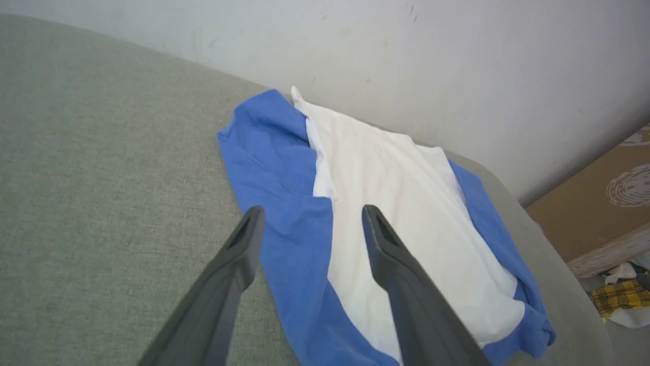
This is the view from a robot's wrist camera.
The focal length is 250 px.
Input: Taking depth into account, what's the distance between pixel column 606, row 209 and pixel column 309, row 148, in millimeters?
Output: 1098
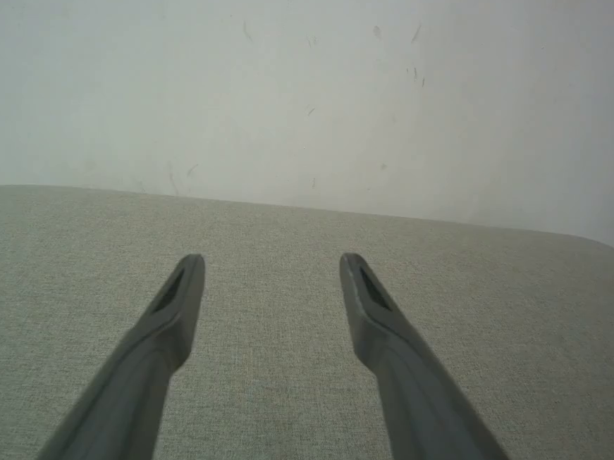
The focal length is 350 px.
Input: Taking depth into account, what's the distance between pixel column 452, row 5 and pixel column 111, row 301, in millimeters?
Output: 651
